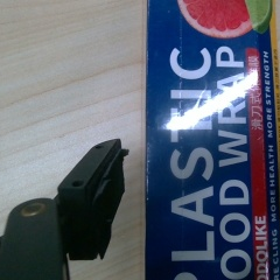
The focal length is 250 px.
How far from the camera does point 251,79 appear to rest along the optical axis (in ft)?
0.26

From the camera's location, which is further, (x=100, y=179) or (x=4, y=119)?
(x=4, y=119)

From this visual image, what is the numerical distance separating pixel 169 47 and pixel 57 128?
7.6 cm

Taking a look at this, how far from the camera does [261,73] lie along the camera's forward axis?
8.0 centimetres

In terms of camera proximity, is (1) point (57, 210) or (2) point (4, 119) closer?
(1) point (57, 210)

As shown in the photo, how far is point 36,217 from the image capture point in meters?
0.06

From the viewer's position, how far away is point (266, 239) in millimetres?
80

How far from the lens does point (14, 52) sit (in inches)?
5.38

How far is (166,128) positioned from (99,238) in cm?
3.7

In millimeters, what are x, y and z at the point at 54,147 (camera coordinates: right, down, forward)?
(-42, 4, 132)

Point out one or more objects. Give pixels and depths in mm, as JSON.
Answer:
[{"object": "box", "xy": [206, 87], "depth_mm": 80}]

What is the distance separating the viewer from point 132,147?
134 millimetres

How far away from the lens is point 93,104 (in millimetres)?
135

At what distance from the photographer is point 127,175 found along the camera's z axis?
0.13 meters

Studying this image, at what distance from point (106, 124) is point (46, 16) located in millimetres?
65

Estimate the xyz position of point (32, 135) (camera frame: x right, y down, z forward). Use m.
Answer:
(-0.053, -0.002, 0.132)

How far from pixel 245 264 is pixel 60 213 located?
2.18 inches
